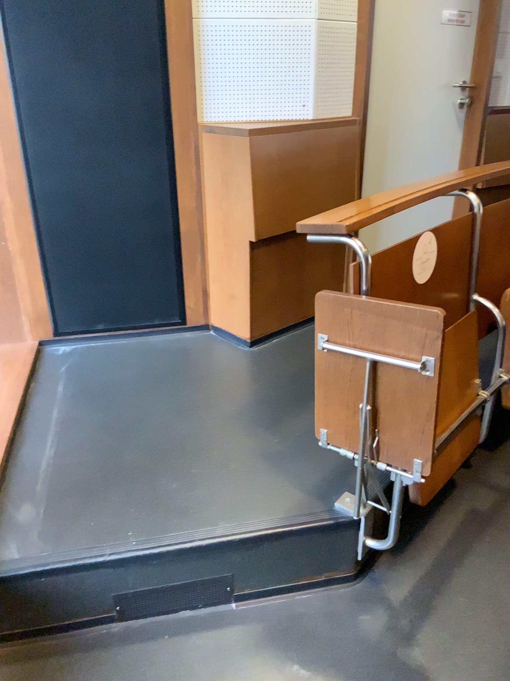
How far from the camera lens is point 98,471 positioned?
1.70m

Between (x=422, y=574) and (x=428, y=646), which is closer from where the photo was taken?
(x=428, y=646)

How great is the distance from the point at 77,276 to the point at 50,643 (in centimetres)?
142

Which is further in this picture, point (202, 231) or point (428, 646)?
point (202, 231)

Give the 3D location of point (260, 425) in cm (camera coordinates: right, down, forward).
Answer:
(2, 31, 191)

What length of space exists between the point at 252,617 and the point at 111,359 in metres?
1.23

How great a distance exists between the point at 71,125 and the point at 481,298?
1.60 metres

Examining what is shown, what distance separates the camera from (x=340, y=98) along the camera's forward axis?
2.42 metres

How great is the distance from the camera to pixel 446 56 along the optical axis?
9.31 feet

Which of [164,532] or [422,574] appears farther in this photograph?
[422,574]

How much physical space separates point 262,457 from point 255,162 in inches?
43.4

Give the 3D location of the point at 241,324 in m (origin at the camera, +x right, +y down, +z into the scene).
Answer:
(-0.05, -0.04, 2.44)

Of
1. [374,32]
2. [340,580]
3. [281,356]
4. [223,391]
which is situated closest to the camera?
[340,580]

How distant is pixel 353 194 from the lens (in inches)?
104

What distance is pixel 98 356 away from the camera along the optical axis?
2.39 metres

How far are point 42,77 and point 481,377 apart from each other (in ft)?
5.99

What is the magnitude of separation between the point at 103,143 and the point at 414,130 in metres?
1.58

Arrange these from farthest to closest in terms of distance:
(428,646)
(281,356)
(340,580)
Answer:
(281,356) > (340,580) > (428,646)

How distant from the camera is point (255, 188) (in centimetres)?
219

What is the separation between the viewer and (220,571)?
1.50m

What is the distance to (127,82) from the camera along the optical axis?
2.13 meters

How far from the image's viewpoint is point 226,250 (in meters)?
2.38

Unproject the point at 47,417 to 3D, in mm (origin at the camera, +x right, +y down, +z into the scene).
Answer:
(-711, 291, 1963)
